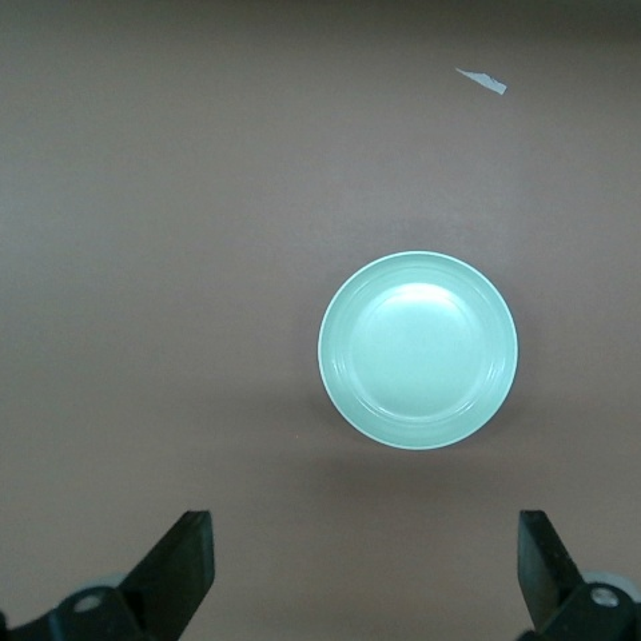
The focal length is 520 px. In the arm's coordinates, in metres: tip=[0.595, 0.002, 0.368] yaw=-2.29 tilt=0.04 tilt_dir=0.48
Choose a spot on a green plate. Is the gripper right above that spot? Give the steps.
Green plate: pixel (418, 350)
Spot straight below the gripper: (403, 359)
Offset right in the picture ≈ 0.016 m
Offset up in the picture ≈ 0.010 m
Picture right, in the arm's axes = (cos(yaw), sin(yaw)) = (cos(-2.29), sin(-2.29)) = (-0.659, -0.752)
Picture up, in the arm's axes = (-sin(yaw), cos(yaw)) = (0.752, -0.659)
Move = offset right × picture right + offset up × picture up = 0.016 × (-0.659, -0.752) + 0.010 × (0.752, -0.659) = (-0.003, -0.019) m
Target = tip + move = (0.595, 0.002) + (-0.003, -0.019) = (0.592, -0.017) m
Length of the move = √((-0.003)² + (-0.019)²) = 0.019 m
Lined up (within 0.02 m)? 0.019 < 0.02, so yes
